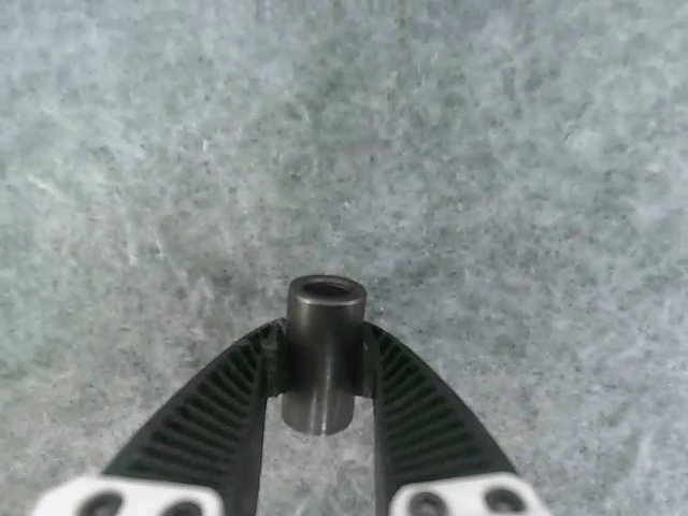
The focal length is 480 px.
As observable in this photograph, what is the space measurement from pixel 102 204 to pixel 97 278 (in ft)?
0.071

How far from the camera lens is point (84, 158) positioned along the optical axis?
13.2 cm

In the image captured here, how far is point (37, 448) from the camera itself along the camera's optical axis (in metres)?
0.150

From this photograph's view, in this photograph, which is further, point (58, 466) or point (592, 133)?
point (58, 466)

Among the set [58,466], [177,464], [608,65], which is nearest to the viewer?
[177,464]

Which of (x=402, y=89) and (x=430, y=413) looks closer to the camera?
(x=430, y=413)

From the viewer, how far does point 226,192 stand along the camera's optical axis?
131 mm

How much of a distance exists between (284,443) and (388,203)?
0.251ft

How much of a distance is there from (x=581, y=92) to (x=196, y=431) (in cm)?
11.7

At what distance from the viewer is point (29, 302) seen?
0.142 metres

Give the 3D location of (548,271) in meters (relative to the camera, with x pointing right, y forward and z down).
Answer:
(0.052, 0.131, 0.003)

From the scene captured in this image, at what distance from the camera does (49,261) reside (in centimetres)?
13.9

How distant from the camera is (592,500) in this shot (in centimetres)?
14.1

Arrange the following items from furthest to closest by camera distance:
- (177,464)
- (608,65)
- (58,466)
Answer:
1. (58,466)
2. (608,65)
3. (177,464)

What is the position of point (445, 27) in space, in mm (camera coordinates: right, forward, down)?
(23, 121, -58)

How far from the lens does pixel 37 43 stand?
0.127 metres

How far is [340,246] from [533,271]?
53mm

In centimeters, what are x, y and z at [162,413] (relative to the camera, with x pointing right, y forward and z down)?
(-3.6, 9.0, 2.9)

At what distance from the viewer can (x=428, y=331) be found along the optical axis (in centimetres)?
13.5

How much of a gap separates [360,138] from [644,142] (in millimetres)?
72

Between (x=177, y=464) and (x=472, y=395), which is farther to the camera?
(x=472, y=395)

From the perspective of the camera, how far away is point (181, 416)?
0.090 metres

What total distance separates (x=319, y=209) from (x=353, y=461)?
74 millimetres
